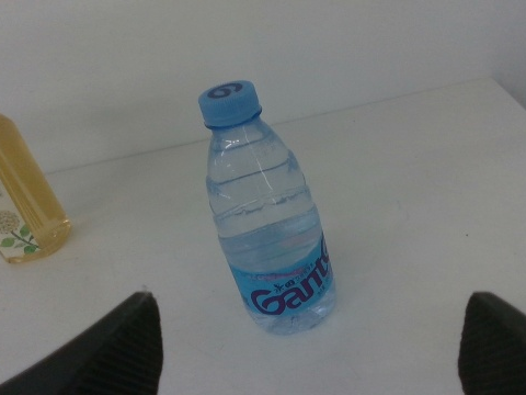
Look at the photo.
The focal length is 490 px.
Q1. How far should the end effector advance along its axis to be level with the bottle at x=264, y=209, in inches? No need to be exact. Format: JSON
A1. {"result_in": 6}

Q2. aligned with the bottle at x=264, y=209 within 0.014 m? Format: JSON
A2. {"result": false}

